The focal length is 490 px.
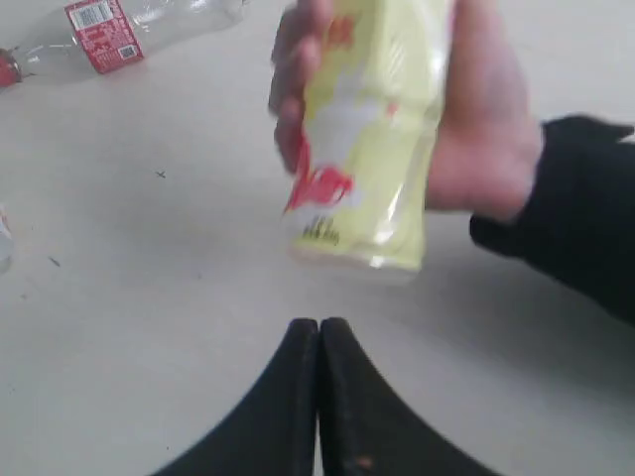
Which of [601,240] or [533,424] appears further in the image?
[533,424]

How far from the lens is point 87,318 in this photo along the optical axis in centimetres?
36.1

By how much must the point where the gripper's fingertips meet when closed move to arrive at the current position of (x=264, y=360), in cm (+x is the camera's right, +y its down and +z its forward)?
(-3.7, 6.4, 21.9)

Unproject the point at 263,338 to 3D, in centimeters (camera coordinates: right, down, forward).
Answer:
(-3.7, 8.5, 34.6)

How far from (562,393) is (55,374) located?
1.118ft

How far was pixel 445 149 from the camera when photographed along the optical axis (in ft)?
0.709

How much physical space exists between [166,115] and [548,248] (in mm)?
347

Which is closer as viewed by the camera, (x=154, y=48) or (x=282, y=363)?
(x=282, y=363)

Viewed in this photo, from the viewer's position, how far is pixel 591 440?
30.4 cm

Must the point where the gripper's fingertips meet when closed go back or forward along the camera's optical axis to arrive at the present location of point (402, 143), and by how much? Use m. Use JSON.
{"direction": "forward", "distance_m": 0.041}

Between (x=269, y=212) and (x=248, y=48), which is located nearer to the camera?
(x=269, y=212)

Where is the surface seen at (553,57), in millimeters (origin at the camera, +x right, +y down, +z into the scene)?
(223, -152, 463)

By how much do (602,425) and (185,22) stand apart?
47.8cm

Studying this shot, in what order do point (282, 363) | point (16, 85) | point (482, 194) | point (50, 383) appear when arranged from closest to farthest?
1. point (282, 363)
2. point (482, 194)
3. point (50, 383)
4. point (16, 85)

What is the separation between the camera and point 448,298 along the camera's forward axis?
0.353m

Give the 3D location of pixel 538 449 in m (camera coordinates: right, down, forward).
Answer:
(0.137, 0.142, 0.303)

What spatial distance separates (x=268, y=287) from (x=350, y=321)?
0.066 m

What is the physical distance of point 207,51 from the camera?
1.613 feet

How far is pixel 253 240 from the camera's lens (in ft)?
1.263

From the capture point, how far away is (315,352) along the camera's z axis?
0.097m

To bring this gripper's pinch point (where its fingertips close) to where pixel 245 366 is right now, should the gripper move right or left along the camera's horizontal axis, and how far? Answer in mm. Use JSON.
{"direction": "left", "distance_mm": 50}

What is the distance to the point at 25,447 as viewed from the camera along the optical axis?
1.051 ft

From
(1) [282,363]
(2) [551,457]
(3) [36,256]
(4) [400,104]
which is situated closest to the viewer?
(1) [282,363]

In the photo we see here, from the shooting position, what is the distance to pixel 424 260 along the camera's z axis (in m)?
0.369

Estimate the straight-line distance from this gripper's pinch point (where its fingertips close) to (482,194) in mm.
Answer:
135

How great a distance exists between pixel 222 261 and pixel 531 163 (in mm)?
235

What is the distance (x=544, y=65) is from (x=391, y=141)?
1.215 ft
